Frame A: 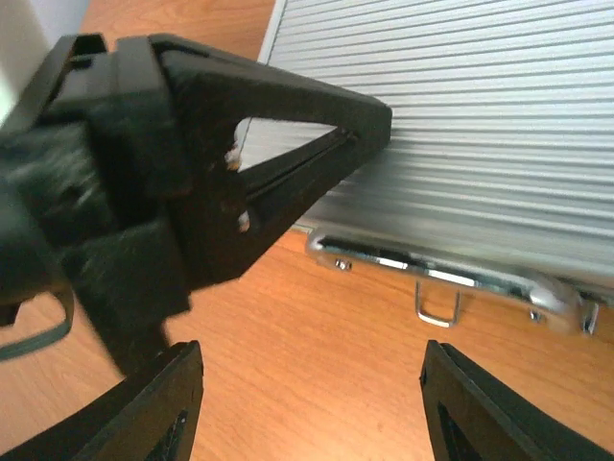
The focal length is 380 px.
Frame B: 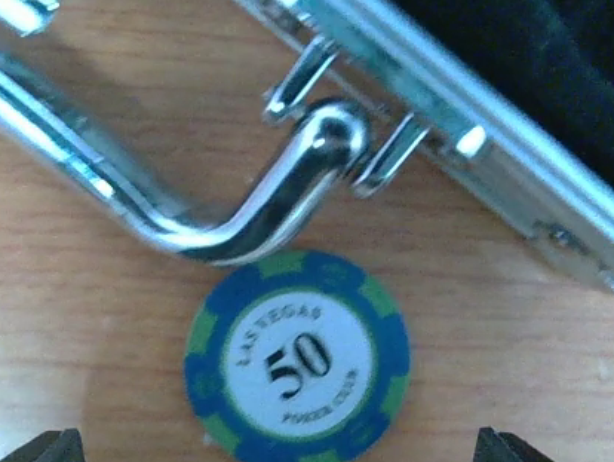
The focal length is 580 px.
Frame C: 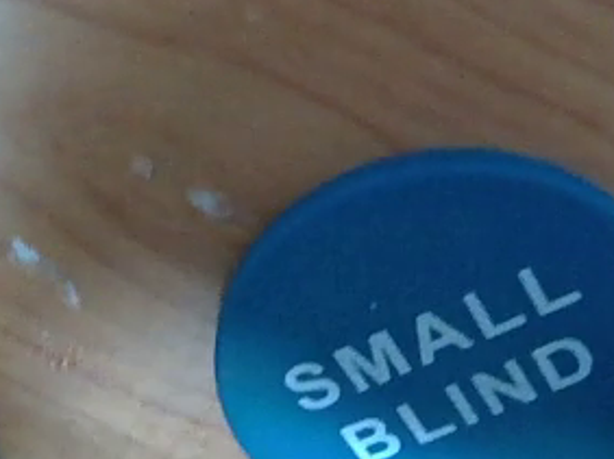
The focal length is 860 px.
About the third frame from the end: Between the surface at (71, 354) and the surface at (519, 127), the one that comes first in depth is the surface at (519, 127).
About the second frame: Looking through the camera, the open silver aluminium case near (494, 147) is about 76 mm away.
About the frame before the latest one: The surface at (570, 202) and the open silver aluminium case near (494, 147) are 12 mm apart.
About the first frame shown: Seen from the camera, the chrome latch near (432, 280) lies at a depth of 129 mm.
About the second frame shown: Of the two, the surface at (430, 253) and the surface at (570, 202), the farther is the surface at (430, 253).
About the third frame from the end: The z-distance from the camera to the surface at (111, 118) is 66 mm.
